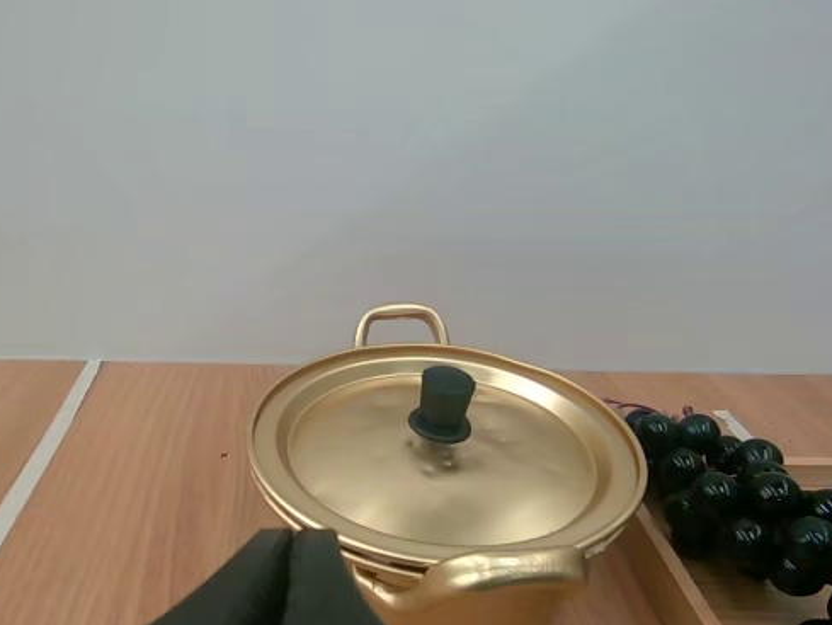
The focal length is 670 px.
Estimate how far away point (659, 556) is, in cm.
30.3
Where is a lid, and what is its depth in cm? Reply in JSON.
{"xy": [441, 450], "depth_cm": 27.5}
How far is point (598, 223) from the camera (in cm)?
45.5
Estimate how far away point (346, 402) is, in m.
0.317
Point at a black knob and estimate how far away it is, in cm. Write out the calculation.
Location: (448, 387)
Edges: (438, 441), (444, 366)
Apparent size = √((444 - 438)² + (441 - 366)²) = 75 px
Physical size ≈ 3.2 cm
Distance from the camera = focal length · physical size / apparent size = 670 · 3.2 / 75 = 28.6 cm
